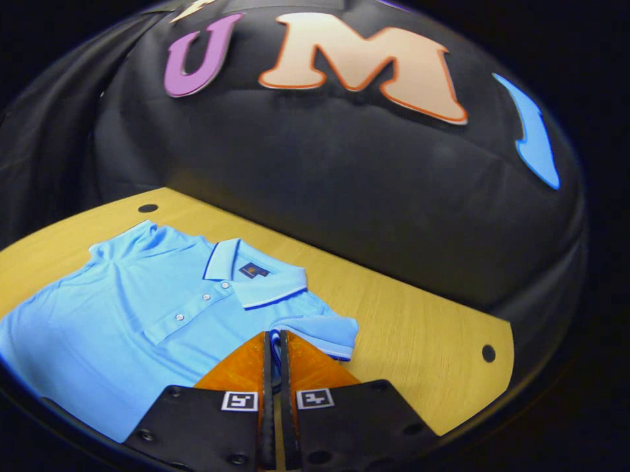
What's the range from the camera to point <323, 275>?
a) 8 centimeters
b) 34 centimeters
c) 13 centimeters
d) 21 centimeters

b

Point <312, 130> is how far from the camera?
a) 32 centimeters
b) 22 centimeters

a

Point <193, 318> is how far from the camera?
a) 196 centimeters
b) 43 centimeters
c) 20 centimeters
d) 92 centimeters

c

